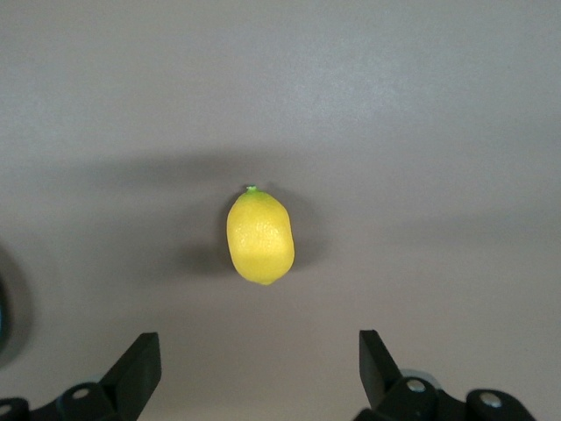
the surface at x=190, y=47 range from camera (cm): 30
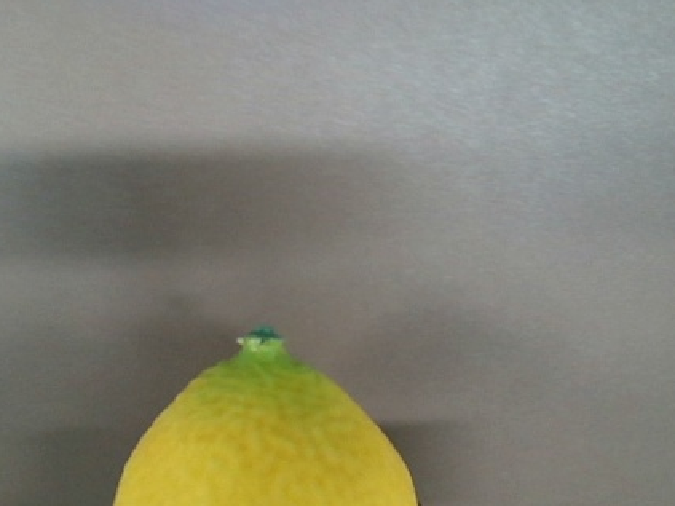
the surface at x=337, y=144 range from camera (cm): 17
